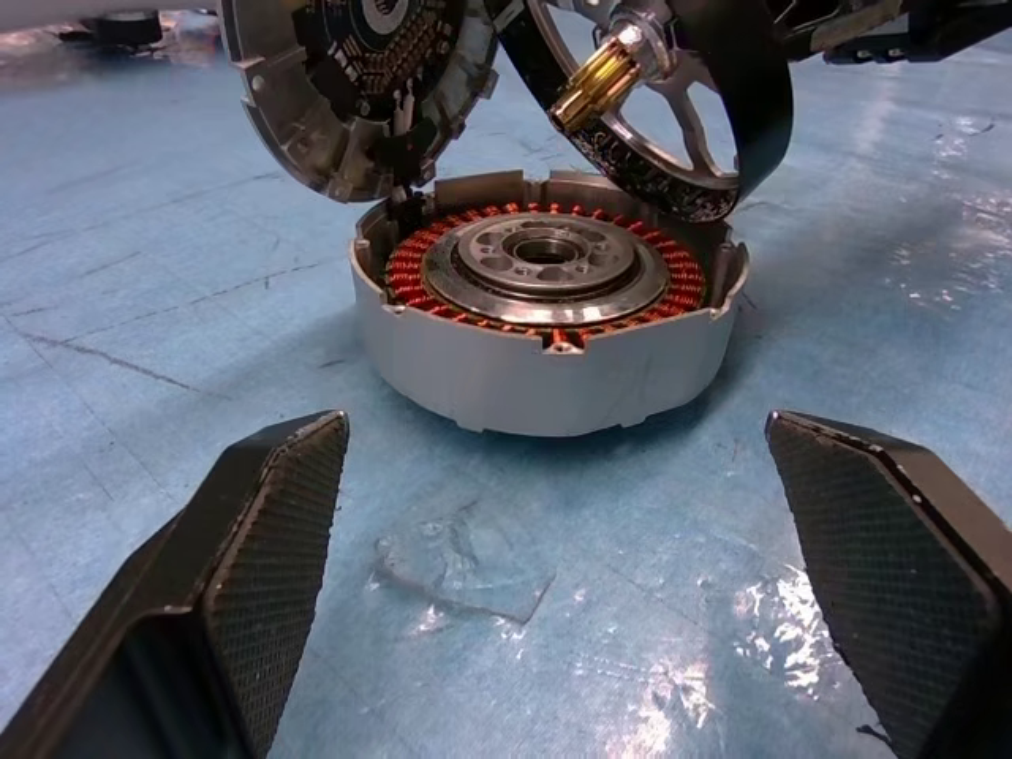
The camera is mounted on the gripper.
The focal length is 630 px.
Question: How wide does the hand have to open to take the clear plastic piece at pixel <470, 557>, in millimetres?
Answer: 29

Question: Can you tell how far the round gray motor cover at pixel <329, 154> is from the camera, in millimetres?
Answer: 142

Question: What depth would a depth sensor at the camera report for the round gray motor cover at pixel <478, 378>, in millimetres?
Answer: 123

